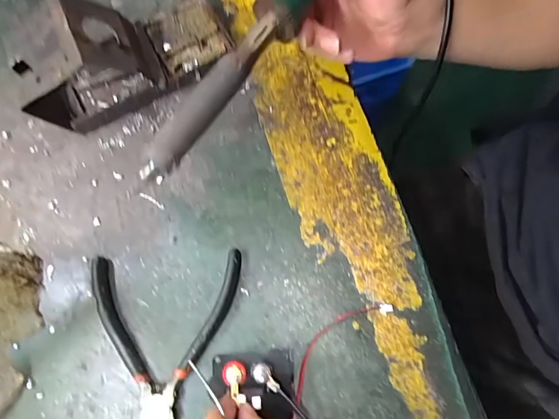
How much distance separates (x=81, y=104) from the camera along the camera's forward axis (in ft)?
1.214

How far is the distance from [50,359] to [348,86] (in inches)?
13.12

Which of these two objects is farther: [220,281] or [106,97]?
[106,97]

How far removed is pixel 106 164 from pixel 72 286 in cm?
10.8

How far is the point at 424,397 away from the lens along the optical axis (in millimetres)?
270

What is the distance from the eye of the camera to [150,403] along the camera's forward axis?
0.892ft

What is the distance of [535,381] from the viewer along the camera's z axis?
0.317m

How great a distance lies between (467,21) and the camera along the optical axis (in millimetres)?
328

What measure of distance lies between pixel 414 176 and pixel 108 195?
309 mm

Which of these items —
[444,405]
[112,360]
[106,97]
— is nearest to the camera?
[444,405]

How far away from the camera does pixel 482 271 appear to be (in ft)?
1.235

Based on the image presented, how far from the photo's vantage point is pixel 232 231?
1.061 ft

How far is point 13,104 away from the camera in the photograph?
0.377 m

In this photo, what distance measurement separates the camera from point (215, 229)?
1.067 feet

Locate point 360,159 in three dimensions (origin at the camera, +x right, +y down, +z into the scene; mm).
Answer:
(72, -42, 338)

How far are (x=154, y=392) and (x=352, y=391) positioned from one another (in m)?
0.143

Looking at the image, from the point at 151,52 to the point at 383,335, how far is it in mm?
312

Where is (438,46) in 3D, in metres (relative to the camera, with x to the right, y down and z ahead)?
(0.133, -0.134, 0.326)

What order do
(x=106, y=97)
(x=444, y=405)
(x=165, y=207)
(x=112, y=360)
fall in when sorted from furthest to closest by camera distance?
(x=106, y=97) > (x=165, y=207) > (x=112, y=360) > (x=444, y=405)

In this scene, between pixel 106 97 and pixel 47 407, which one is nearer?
pixel 47 407

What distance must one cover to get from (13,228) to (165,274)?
137 mm

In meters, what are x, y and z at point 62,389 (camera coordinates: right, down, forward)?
(-0.161, 0.135, 0.290)

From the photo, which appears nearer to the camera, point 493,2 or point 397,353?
point 397,353
